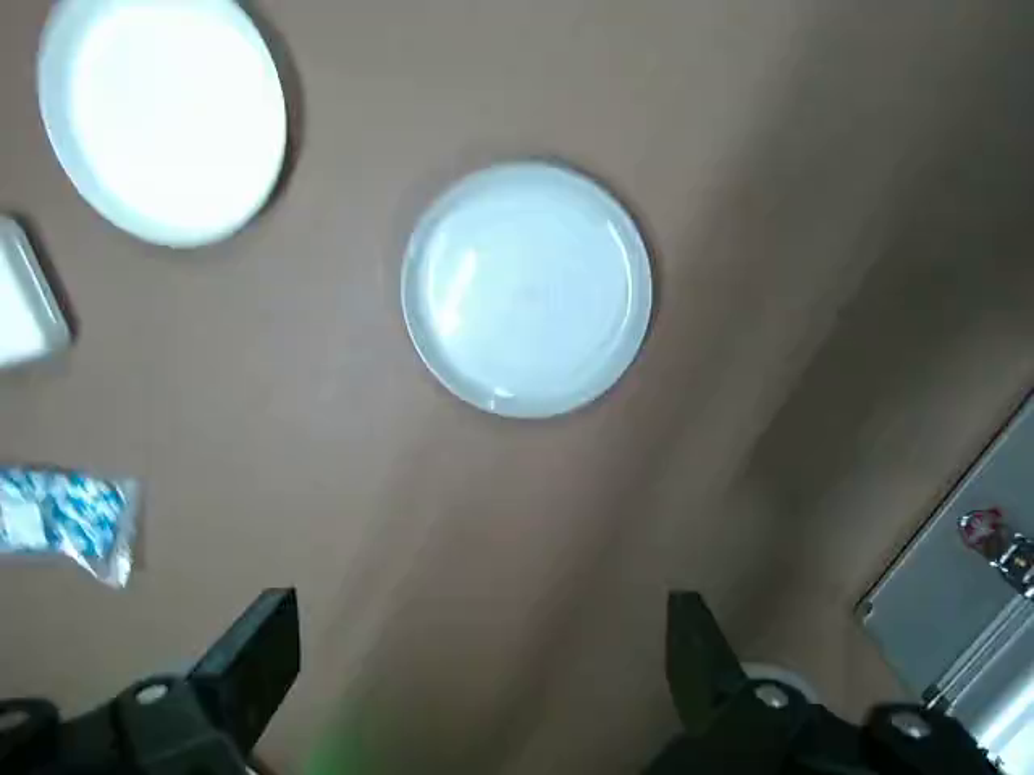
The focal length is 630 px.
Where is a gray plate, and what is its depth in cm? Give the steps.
Position in the image: (524, 286)
Endpoints: (526, 162), (526, 418)
Span in pixels = 418 - 162 = 256 px
Real span ≈ 18.8 cm
Distance = focal length * real span / span in pixels = 630 * 18.8 / 256 = 46.3 cm
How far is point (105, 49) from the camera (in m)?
0.45
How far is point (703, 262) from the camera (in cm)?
46.0
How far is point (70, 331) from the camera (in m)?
0.52
